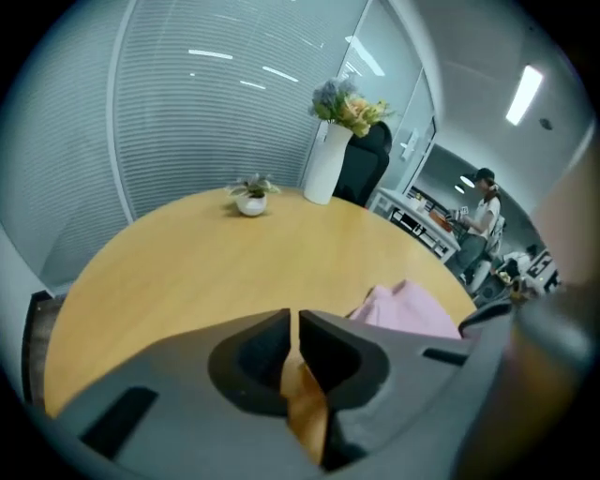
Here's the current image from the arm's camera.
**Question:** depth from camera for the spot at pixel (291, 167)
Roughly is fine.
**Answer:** 84 cm.

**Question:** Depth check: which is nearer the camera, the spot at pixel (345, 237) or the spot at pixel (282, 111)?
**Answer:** The spot at pixel (345, 237).

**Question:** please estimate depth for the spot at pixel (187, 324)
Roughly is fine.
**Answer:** 11 cm.

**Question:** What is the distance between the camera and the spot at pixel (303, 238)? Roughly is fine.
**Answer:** 27 cm.

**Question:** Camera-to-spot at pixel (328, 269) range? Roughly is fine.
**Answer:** 23 cm.

